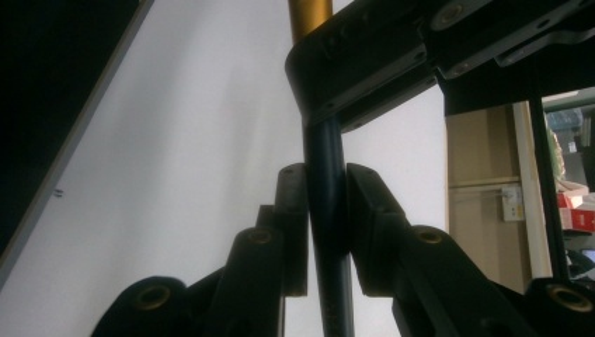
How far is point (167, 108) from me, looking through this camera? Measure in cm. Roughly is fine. 15 centimetres
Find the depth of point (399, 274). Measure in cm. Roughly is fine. 7 centimetres
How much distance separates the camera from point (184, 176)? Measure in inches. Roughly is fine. 6 inches
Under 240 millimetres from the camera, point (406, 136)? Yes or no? no
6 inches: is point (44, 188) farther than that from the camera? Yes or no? no
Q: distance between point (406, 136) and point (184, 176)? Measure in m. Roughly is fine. 0.32 metres
